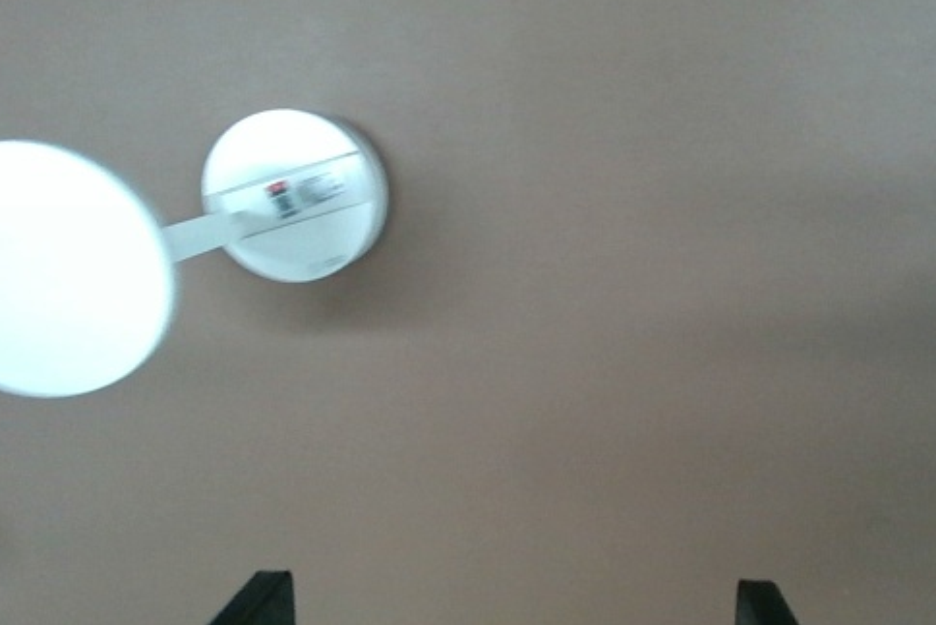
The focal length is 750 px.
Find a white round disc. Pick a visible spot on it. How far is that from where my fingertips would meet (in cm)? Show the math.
Where the fingertips would meet: pixel (515, 622), depth ≈ 16.4 cm
White round disc: pixel (57, 271), depth ≈ 33.7 cm
Forward = object depth - fingertip depth = 33.7 - 16.4 = 17.3 cm
Right of the fingertips ≈ -21.9 cm
Down from the fingertips ≈ -9.3 cm
Straight-line distance = √(forward² + right² + down²) = √(17.3² + (-21.9)² + (-9.3)²) = 29.4 cm
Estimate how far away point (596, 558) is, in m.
0.626
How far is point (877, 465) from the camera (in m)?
0.600
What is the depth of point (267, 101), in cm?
52.9
